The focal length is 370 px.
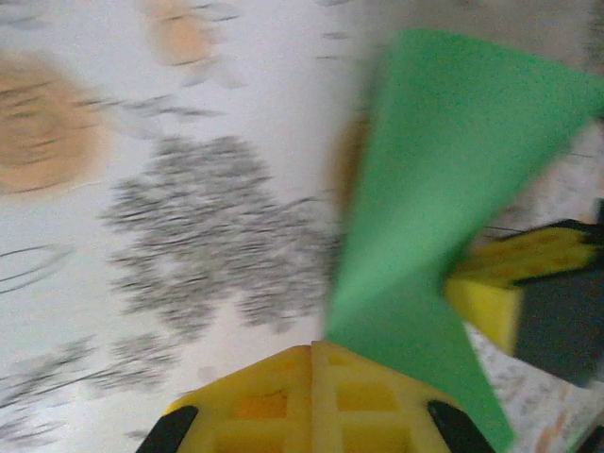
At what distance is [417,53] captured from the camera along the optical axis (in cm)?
12.6

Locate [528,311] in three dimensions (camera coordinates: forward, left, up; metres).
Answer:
(0.152, -0.093, -0.035)

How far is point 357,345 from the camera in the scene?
15.4cm

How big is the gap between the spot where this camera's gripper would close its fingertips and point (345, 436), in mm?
36

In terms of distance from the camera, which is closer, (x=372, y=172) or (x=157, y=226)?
(x=157, y=226)

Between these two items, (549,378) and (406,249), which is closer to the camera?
(406,249)

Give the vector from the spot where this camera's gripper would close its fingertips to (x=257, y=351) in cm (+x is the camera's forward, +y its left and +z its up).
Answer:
(3.0, 1.8, -0.8)

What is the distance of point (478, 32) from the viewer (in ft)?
0.550

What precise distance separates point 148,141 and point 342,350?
7.0 cm

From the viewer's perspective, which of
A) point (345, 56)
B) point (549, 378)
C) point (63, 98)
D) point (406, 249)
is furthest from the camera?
point (549, 378)

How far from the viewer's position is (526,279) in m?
0.152

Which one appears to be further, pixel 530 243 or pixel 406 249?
pixel 530 243

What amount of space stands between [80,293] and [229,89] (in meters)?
0.066

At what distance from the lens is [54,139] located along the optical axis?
80 millimetres

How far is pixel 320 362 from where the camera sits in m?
0.079

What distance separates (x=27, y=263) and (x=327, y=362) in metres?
0.070

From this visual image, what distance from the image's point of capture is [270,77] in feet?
0.358

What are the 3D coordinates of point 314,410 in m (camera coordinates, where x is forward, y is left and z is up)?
(0.062, -0.002, -0.031)

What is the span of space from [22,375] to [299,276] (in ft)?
0.262

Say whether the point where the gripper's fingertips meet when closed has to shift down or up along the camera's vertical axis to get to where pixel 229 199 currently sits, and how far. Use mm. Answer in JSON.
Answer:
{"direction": "up", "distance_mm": 42}

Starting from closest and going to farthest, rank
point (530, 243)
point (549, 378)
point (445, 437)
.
point (445, 437) → point (530, 243) → point (549, 378)

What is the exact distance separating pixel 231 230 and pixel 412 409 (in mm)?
70

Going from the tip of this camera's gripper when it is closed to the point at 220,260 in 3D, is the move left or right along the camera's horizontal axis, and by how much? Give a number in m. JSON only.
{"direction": "left", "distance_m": 0.027}

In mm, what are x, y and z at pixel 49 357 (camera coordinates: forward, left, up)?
(87, 61, -31)

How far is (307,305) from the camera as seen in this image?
13.4cm

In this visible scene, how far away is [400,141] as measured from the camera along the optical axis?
136 mm

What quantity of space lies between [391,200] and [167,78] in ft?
0.295
